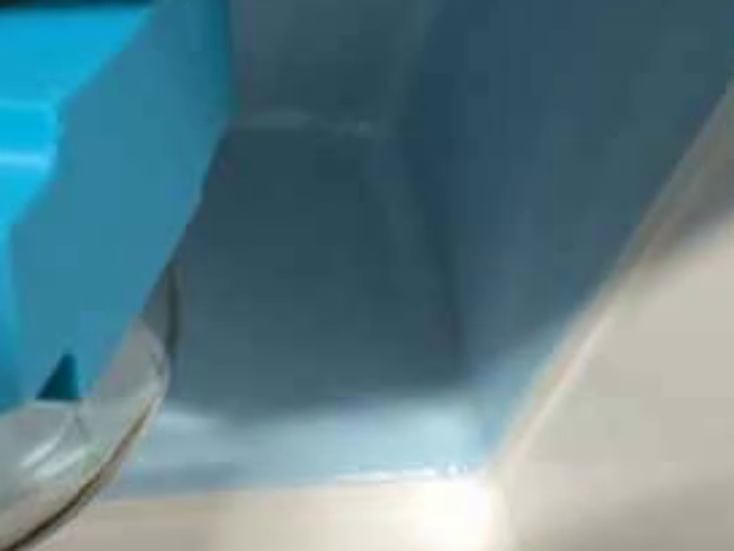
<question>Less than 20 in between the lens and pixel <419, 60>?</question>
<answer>yep</answer>
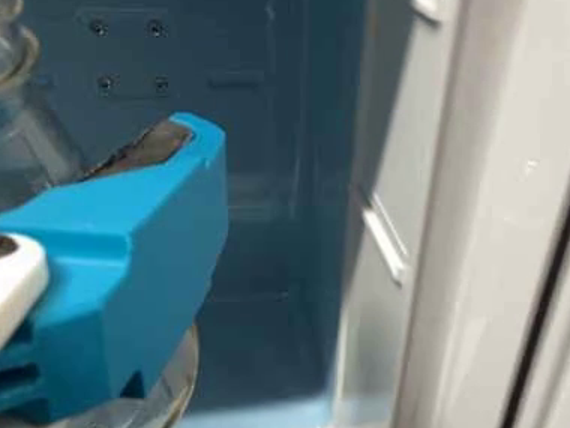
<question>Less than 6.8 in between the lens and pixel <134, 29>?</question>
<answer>nope</answer>
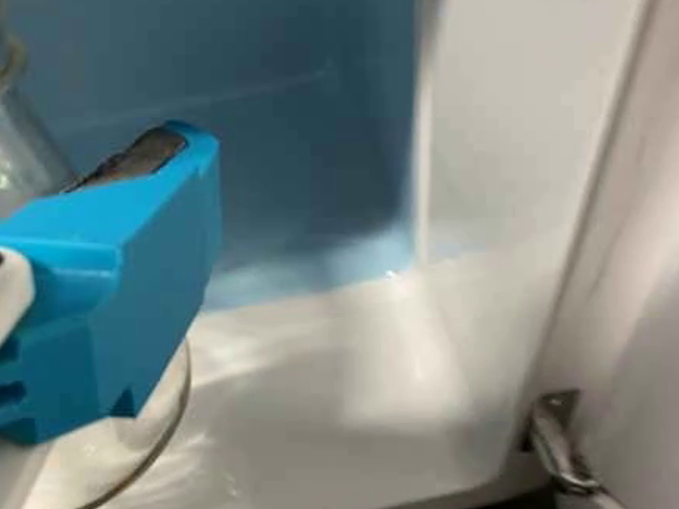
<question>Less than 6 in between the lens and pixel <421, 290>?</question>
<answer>nope</answer>
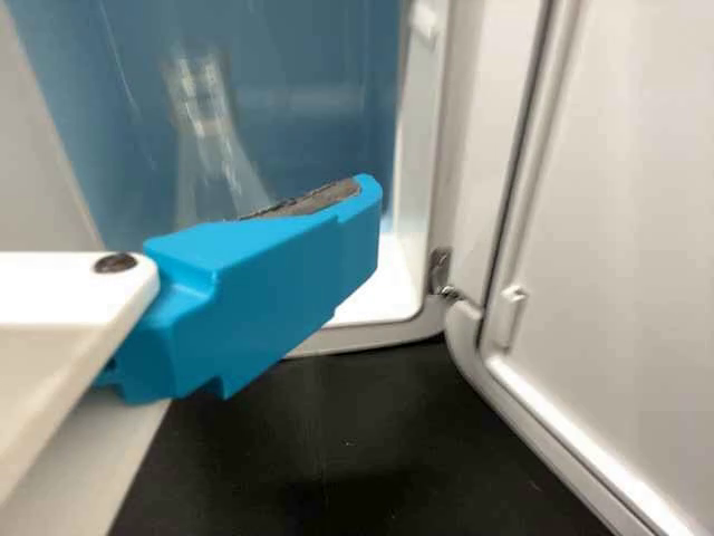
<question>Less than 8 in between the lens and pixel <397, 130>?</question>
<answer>nope</answer>
